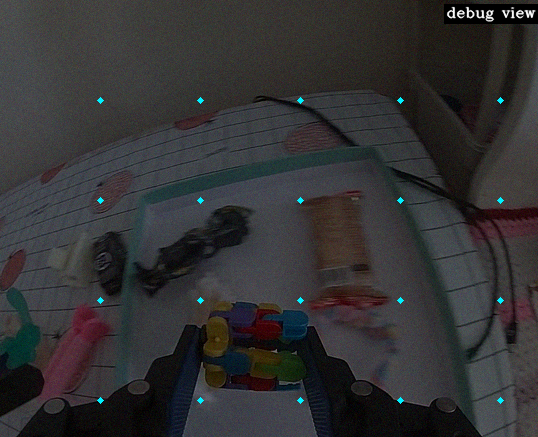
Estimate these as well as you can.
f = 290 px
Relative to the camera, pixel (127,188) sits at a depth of 321 mm.
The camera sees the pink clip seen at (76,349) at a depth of 188 mm.
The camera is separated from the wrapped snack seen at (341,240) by 206 mm.
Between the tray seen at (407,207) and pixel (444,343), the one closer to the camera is pixel (444,343).
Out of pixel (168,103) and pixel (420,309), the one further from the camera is pixel (168,103).
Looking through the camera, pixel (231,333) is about 104 mm away.
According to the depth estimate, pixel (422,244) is 192 mm from the camera.
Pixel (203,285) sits 198 mm from the camera.
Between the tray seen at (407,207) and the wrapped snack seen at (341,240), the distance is 63 mm.
